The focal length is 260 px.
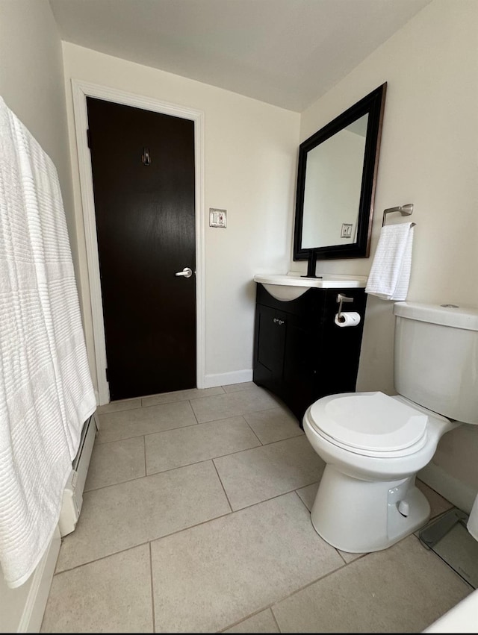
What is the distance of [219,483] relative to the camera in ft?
3.74

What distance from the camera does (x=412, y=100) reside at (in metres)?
1.19

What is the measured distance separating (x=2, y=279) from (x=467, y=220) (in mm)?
1492

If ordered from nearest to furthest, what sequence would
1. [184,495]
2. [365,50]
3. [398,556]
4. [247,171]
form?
[398,556]
[184,495]
[365,50]
[247,171]

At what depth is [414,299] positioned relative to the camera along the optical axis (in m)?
1.22

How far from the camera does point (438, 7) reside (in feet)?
3.53

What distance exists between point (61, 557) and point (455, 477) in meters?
1.50

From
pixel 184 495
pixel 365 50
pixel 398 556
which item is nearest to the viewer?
pixel 398 556

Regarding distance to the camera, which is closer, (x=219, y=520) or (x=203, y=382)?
(x=219, y=520)

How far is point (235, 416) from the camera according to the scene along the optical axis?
1.65m

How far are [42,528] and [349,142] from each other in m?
2.05

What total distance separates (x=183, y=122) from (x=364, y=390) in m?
2.01

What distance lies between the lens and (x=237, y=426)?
61.1 inches

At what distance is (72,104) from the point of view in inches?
56.4

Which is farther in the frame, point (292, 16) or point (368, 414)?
point (292, 16)

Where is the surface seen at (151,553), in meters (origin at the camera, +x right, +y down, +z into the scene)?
(-0.28, 0.77, 0.83)

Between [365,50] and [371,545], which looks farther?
[365,50]

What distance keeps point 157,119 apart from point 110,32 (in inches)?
15.4

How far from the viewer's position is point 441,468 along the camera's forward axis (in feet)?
3.72

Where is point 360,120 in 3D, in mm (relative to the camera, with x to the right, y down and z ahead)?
(680, -1104, 1442)

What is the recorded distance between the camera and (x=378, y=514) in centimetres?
87

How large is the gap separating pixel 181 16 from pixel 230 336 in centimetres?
178

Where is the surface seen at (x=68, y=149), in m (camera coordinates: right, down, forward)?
(-0.95, -0.94, 1.44)
